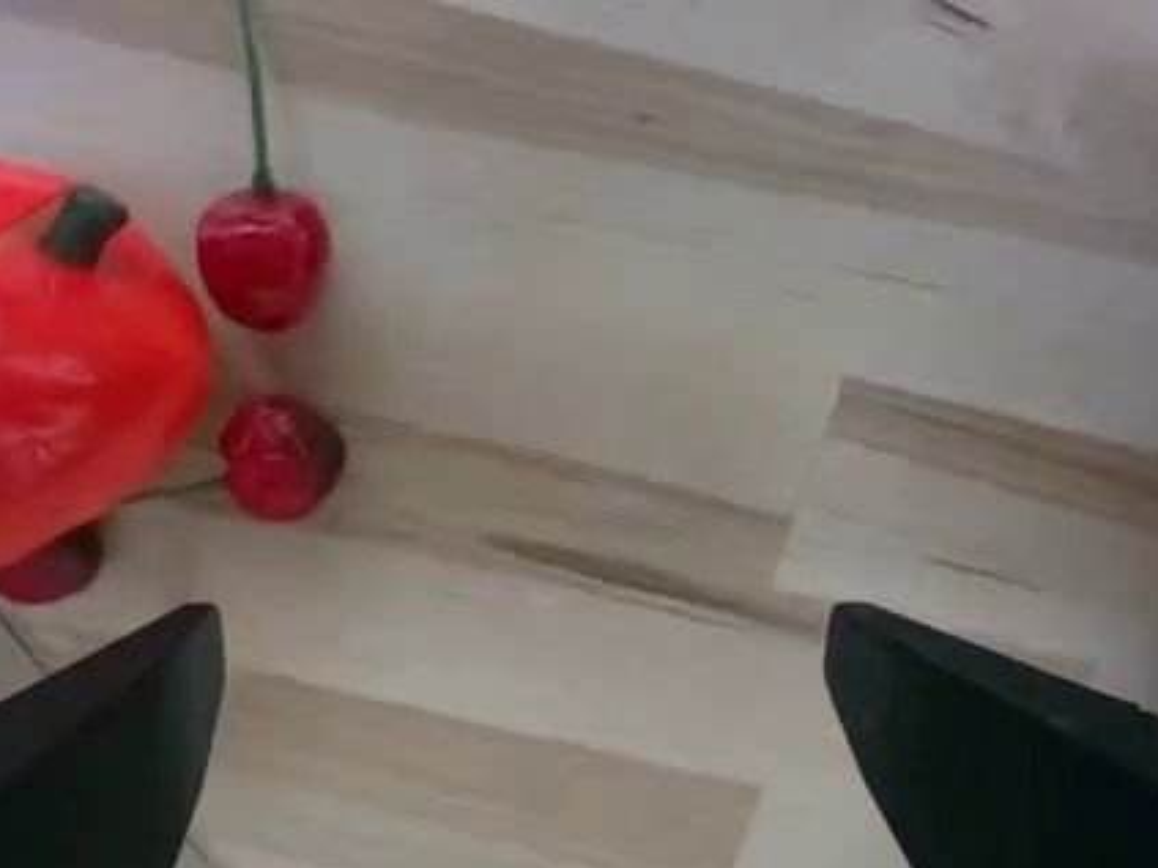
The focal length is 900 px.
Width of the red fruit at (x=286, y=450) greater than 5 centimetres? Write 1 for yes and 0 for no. 0
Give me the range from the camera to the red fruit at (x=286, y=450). About 15.4 centimetres.
